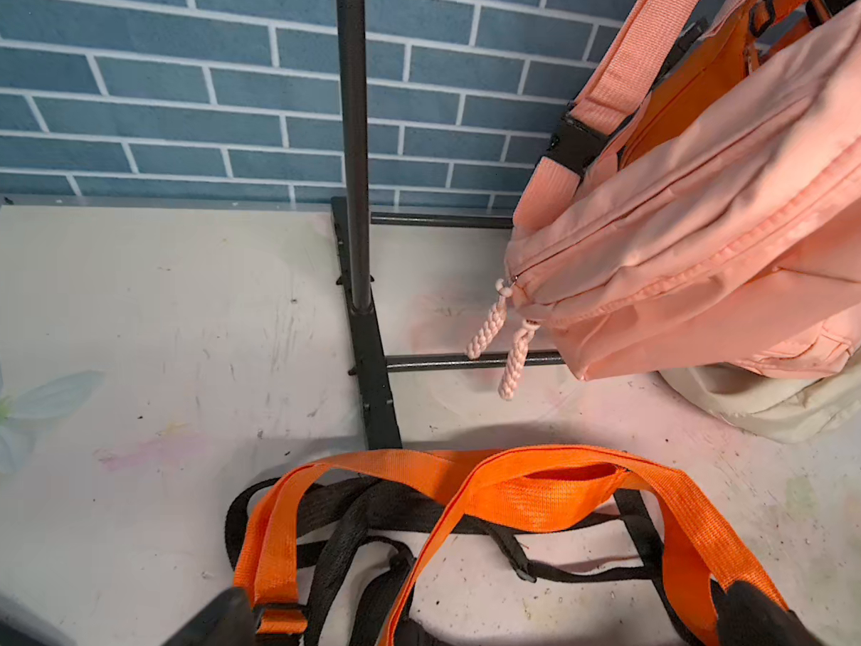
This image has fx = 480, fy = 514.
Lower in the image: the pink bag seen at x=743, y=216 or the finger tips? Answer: The finger tips are lower in the image.
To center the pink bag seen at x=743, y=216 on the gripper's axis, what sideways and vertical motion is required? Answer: Adjust 11.1 centimeters right and 3.1 centimeters up.
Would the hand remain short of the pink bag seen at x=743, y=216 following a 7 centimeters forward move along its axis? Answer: Yep.
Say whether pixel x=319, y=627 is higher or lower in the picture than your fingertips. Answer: In the picture, pixel x=319, y=627 appears lower than the fingertips.
